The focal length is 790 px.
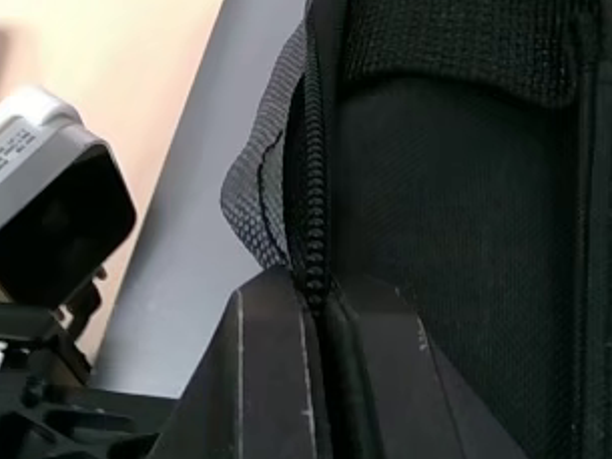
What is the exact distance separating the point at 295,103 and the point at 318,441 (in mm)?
68

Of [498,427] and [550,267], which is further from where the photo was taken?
[550,267]

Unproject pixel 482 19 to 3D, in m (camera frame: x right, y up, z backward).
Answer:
(0.030, 0.036, -0.136)

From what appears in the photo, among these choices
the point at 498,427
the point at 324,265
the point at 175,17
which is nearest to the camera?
the point at 498,427

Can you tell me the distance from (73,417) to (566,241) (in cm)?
8.9

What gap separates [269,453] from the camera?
0.207 feet

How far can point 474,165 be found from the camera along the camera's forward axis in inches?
4.93

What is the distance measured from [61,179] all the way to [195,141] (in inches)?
1.64

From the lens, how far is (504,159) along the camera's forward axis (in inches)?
4.93

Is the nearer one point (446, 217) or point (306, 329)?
point (306, 329)

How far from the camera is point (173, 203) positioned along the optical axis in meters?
0.195

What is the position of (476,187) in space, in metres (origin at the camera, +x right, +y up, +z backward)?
(0.026, 0.006, -0.123)

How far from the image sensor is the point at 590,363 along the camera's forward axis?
0.099 m

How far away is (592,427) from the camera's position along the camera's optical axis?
0.095 metres

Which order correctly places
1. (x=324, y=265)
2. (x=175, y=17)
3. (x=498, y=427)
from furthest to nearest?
(x=175, y=17) > (x=324, y=265) > (x=498, y=427)

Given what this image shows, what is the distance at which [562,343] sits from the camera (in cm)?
10.5

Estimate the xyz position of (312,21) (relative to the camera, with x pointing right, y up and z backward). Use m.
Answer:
(0.001, 0.035, -0.133)

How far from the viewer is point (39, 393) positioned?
0.142 m

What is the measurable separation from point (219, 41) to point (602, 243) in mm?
142

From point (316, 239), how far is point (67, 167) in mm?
96

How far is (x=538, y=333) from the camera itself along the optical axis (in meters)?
0.107

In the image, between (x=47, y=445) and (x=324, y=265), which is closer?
(x=324, y=265)

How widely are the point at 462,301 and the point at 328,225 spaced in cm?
2.5
